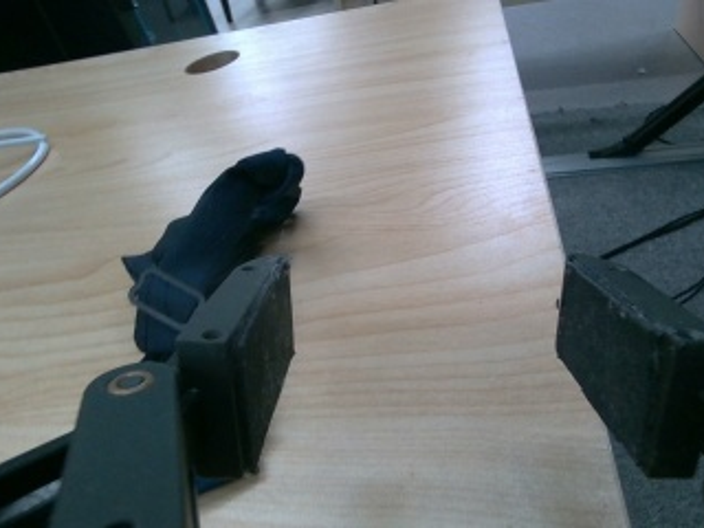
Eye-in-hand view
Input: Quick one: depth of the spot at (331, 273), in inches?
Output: 8
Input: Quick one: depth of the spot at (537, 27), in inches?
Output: 78
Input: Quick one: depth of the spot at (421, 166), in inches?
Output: 9
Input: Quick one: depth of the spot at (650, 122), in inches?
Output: 47
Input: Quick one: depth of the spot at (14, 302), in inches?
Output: 9
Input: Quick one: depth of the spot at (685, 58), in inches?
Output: 60
